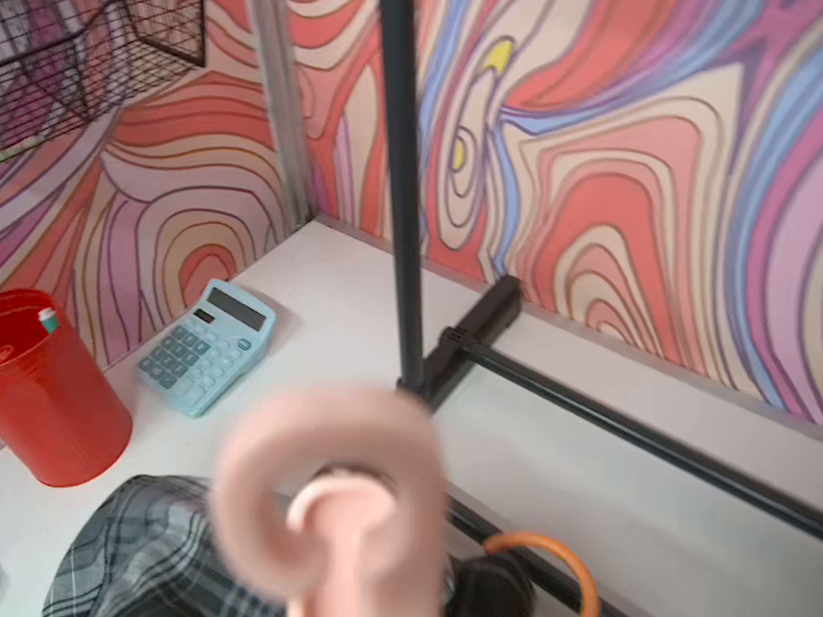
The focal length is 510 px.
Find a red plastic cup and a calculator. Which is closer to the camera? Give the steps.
Red plastic cup: at (24, 373), depth ~ 41.7 cm
Calculator: at (208, 351), depth ~ 58.5 cm
Depths: 41.7 < 58.5
Answer: red plastic cup
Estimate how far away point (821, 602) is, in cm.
37.5
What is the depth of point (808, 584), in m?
0.384
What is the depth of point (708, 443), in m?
0.472
